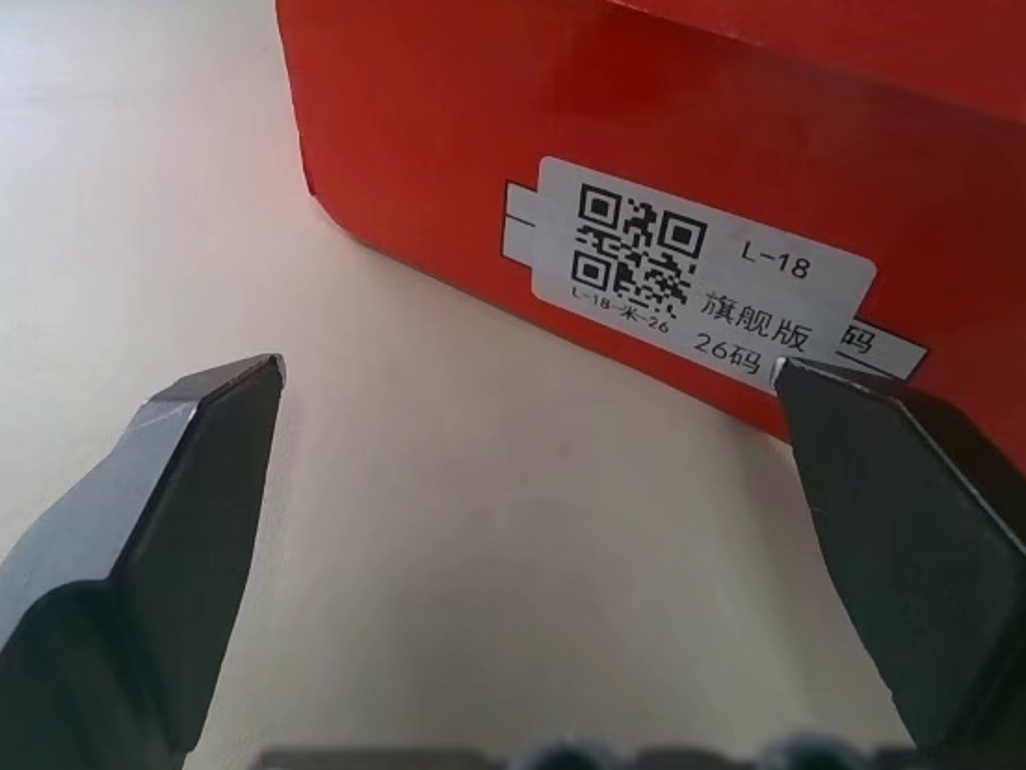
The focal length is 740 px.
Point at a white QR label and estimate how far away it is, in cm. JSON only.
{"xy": [694, 270], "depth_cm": 10.8}
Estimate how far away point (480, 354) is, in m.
0.134
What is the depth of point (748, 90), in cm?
8.4
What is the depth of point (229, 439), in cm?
8.4
